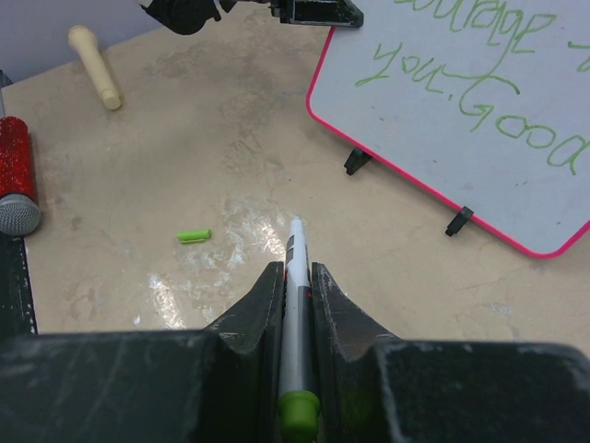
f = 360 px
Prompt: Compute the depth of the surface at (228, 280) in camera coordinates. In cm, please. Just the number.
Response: 42.3

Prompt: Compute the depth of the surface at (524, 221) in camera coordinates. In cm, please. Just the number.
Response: 38.6

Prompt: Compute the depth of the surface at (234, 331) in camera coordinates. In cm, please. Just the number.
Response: 8.0

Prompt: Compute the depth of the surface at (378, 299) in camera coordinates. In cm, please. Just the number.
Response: 39.4

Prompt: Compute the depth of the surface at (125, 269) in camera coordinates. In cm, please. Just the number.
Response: 44.4

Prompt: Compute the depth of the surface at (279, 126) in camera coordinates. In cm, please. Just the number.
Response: 54.7

